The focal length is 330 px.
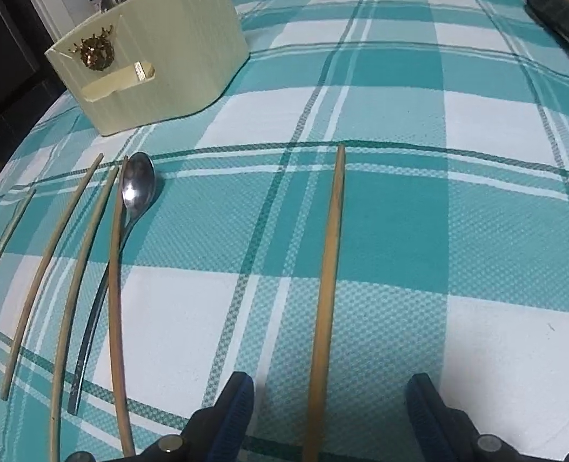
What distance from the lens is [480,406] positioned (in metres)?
0.100

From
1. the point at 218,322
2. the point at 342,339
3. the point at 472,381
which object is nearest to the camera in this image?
the point at 472,381

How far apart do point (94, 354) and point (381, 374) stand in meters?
0.160

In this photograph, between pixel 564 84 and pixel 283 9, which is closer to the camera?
pixel 564 84

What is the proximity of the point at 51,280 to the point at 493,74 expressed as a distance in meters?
0.395

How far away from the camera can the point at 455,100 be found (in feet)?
0.687

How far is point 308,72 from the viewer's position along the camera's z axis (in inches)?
10.75

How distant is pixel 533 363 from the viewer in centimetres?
10.2

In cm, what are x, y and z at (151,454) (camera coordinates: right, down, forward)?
(-3.7, 5.5, 6.7)

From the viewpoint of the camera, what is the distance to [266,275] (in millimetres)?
162

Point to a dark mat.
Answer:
[566,19]

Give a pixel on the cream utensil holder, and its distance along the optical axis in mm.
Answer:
(161, 61), 233 mm

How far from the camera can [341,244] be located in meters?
0.161

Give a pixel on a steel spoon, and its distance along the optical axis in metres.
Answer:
(138, 186), 0.213 metres

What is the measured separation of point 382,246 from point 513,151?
115mm

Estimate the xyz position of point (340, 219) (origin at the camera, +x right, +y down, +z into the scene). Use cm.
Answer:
(2.9, -0.6, 17.0)

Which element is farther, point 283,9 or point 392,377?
point 283,9

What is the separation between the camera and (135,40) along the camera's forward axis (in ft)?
0.701

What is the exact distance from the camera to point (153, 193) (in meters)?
0.218

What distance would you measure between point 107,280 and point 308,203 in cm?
13.4
